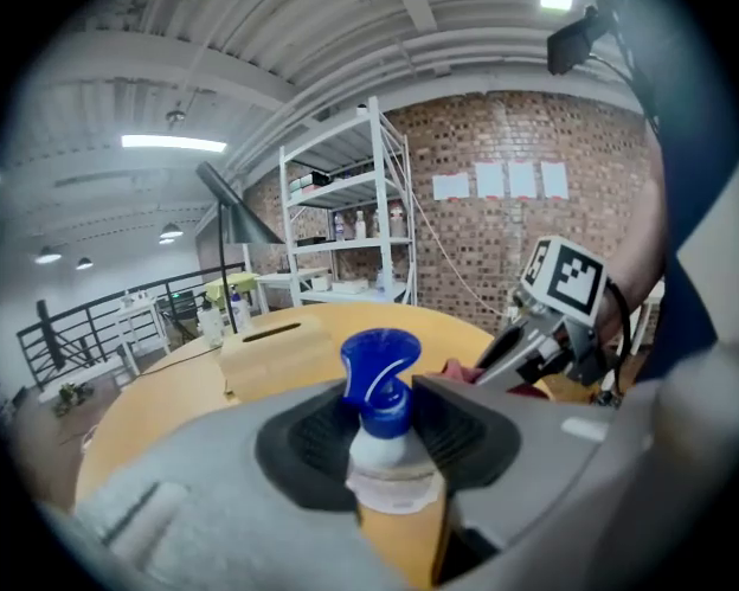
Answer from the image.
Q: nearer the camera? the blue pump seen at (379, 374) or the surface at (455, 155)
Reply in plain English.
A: The blue pump seen at (379, 374) is in front.
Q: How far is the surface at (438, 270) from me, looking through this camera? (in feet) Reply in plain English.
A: Approximately 4.9 feet.
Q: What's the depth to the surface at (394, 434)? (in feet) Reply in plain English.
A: Its depth is about 0.3 feet.
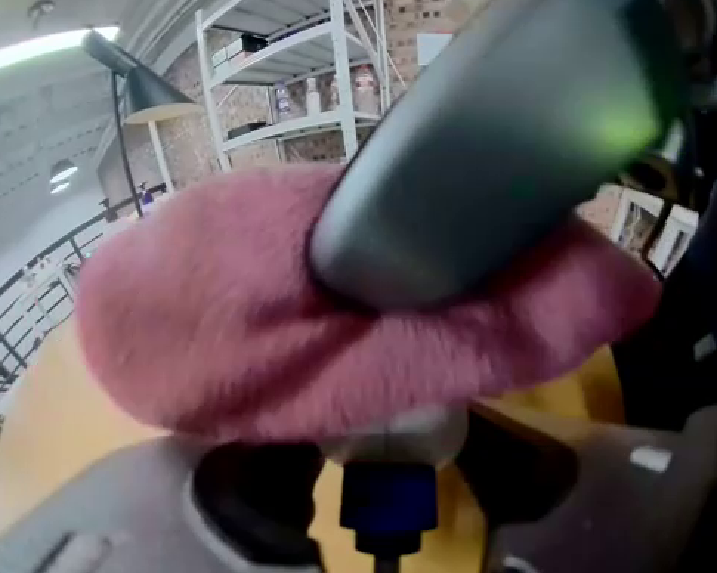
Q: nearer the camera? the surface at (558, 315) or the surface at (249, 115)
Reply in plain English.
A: The surface at (558, 315) is in front.
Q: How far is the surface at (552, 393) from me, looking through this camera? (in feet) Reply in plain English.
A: Approximately 0.3 feet.
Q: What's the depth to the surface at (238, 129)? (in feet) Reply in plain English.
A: Its depth is about 3.6 feet.
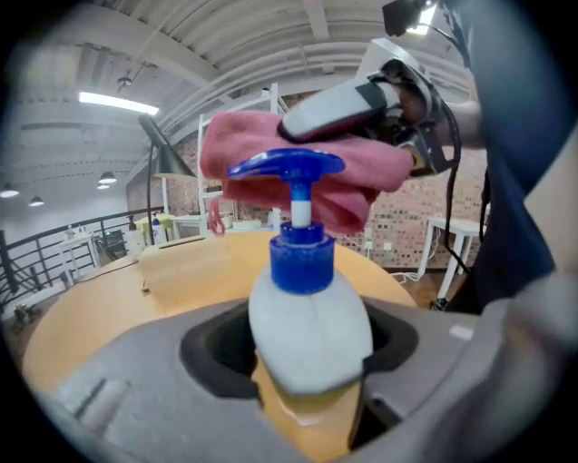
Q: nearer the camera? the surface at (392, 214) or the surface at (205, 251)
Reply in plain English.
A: The surface at (205, 251) is in front.
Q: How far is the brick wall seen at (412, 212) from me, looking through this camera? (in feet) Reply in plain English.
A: Approximately 4.0 feet.
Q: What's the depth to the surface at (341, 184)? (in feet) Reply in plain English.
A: Its depth is about 0.3 feet.
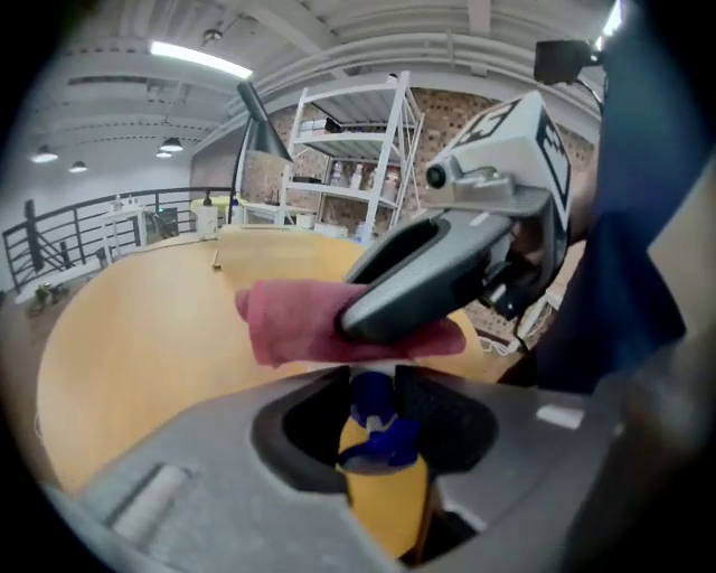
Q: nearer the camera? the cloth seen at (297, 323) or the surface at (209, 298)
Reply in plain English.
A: The cloth seen at (297, 323) is in front.
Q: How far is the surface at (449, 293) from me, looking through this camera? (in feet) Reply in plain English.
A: Approximately 0.3 feet.
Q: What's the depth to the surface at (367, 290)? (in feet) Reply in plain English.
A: Its depth is about 0.3 feet.
